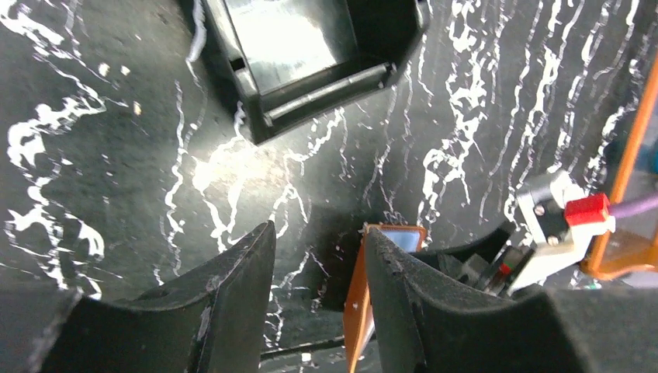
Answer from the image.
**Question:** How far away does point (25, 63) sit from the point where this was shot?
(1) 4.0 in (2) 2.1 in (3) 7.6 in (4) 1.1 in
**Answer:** (3)

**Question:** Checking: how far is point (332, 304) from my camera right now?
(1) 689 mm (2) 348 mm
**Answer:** (2)

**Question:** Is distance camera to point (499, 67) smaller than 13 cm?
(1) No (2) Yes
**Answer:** (1)

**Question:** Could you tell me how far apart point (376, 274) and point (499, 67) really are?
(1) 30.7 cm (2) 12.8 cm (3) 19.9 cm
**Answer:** (1)

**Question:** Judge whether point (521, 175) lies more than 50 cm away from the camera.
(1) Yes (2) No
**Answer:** (2)

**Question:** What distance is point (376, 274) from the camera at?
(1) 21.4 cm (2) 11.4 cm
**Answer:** (2)

